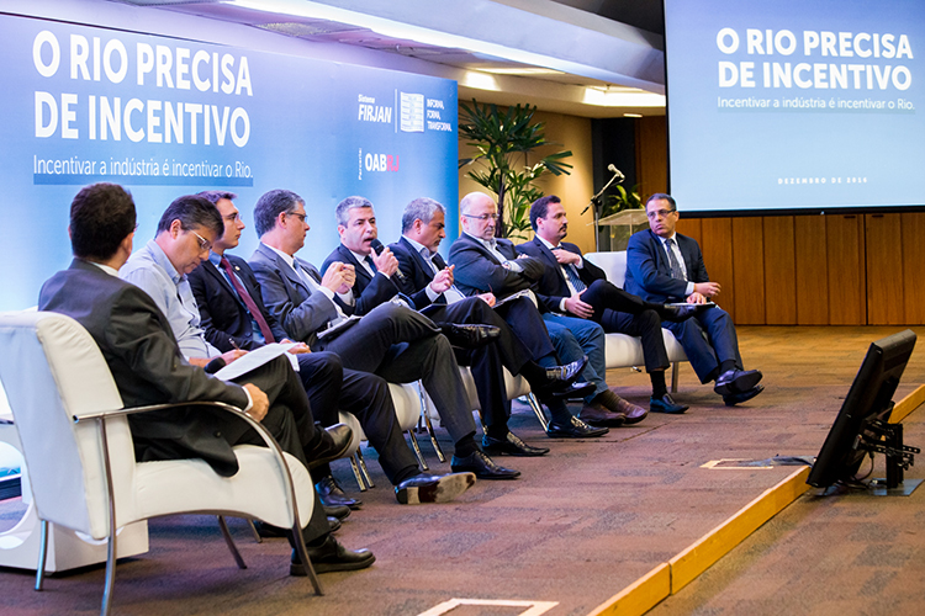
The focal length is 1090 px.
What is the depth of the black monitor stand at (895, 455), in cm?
407.4
